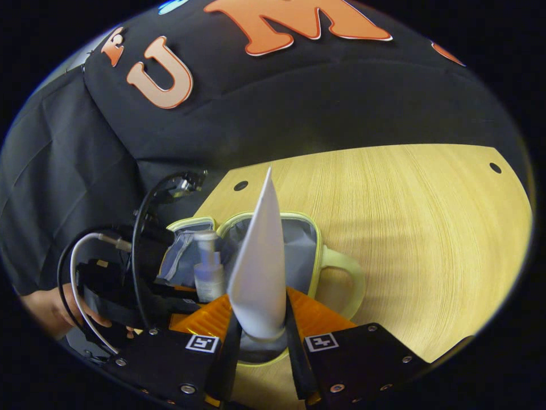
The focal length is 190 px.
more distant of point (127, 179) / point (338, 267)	point (127, 179)
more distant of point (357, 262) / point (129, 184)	point (129, 184)
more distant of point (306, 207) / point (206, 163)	point (206, 163)
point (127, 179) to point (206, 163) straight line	35 centimetres
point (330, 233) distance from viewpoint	33 centimetres
